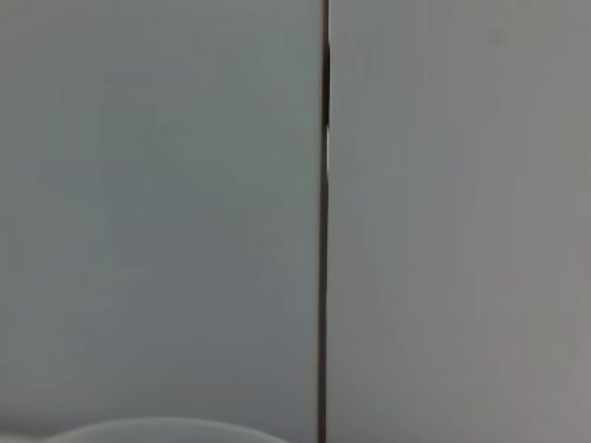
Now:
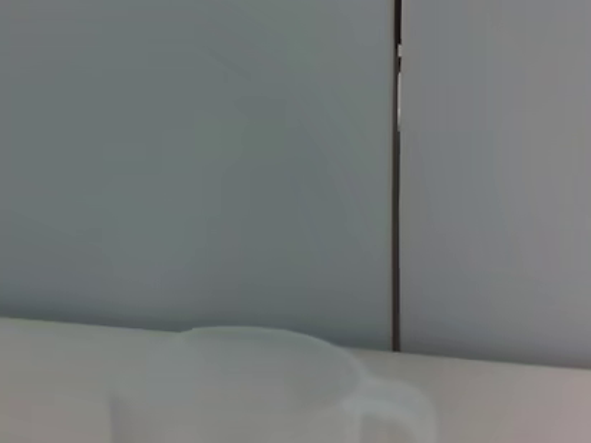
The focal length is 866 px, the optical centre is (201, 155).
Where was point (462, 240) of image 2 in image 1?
[394, 341]
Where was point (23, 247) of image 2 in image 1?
out of view
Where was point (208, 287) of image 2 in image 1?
[115, 386]
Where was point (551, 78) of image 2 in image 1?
[490, 167]
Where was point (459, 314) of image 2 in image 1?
[390, 423]
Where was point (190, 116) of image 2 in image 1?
[97, 195]
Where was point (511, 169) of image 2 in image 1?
[446, 265]
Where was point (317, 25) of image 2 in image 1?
[238, 99]
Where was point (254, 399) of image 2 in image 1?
out of view
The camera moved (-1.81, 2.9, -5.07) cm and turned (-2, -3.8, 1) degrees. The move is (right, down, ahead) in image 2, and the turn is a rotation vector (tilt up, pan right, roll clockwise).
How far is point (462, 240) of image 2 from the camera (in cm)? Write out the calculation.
In image 1: (394, 341)
Lens distortion: small
With the camera's turn undone = (394, 341) rotated by (2, 3.8, -1) degrees = (457, 309)
Parallax in y = 309 − 240 = 69 px
Pixels from centre = 309 − 155 = 154 px
Depth = (focal length × move down − pixels from centre × move ahead) ÷ parallax = (866 × 2.9 − 154 × (-5.07)) ÷ 69 = (2511.4 − (-780.78)) ÷ 69 = 3292.18 ÷ 69 = 47.7 cm
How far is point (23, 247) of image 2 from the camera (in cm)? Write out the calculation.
In image 1: out of view, so can't triangulate
Depth ≈ 57.0 cm
